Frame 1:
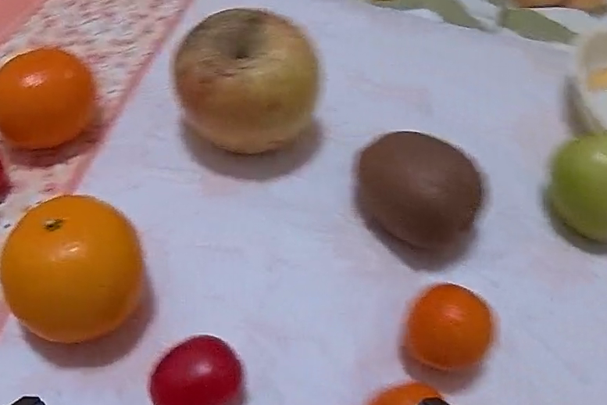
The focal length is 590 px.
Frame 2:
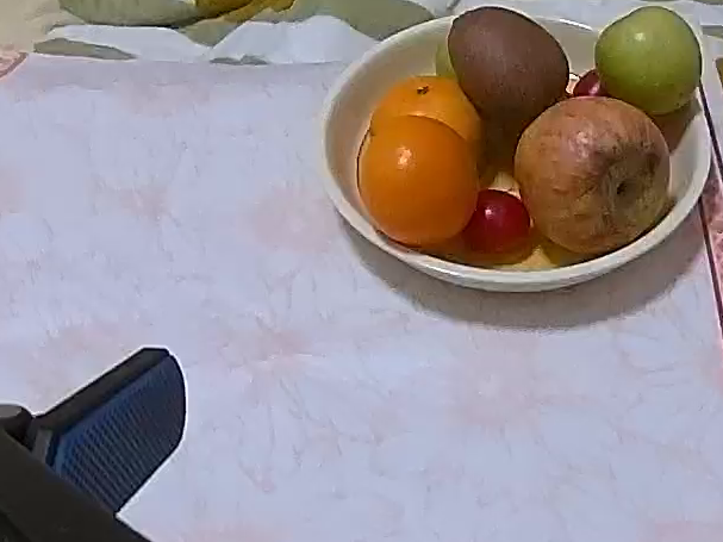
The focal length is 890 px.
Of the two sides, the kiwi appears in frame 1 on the right.
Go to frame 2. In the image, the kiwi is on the right.
